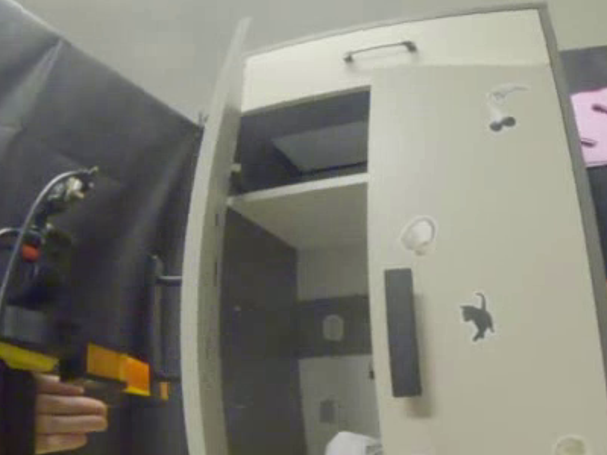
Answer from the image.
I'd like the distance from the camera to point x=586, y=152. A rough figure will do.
It's about 36 inches away.
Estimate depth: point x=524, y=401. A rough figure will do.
It's roughly 16 inches from the lens.
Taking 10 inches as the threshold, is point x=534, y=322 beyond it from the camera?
yes
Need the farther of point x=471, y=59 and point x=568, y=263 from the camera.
Point x=471, y=59.
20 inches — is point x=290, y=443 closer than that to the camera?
no
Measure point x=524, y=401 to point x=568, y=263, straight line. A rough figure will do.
My estimate is 7 inches.
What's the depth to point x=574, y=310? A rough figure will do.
17 inches from the camera.
